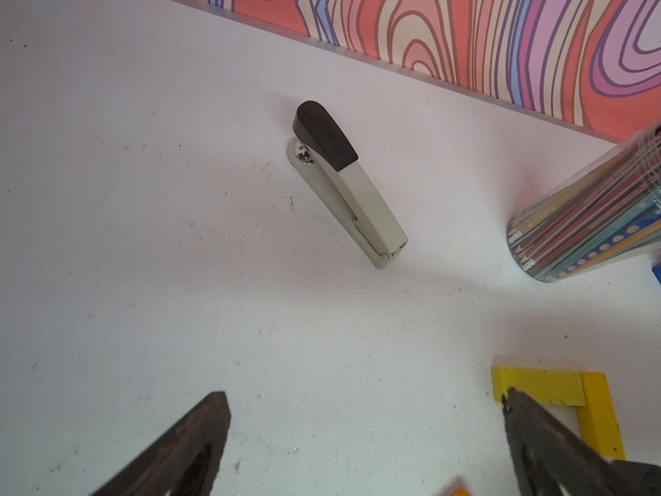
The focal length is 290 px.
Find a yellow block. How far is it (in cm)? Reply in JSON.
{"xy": [595, 415], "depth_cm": 26.3}
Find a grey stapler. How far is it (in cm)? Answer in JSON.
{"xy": [324, 158], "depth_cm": 24.2}
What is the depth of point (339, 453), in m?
0.214
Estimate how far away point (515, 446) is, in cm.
8.9
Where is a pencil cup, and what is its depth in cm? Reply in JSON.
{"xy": [621, 210], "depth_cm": 22.0}
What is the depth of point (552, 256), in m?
0.281
